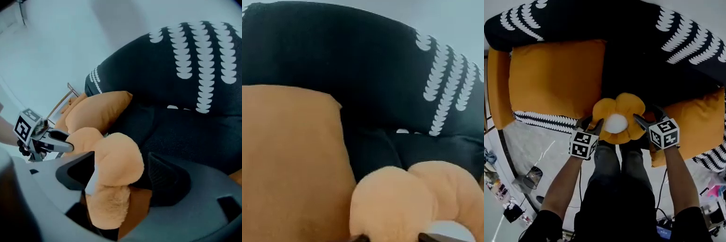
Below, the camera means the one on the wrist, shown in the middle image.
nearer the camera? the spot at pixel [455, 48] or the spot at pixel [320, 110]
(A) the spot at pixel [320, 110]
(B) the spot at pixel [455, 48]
A
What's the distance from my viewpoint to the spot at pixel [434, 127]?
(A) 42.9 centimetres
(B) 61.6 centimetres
A
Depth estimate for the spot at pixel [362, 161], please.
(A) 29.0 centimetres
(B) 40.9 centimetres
A
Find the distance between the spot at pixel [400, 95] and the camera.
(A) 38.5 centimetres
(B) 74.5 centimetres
A
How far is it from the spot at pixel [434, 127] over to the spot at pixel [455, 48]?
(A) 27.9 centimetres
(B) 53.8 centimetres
A
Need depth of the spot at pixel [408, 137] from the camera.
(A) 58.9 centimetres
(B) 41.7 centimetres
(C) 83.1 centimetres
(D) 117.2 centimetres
B
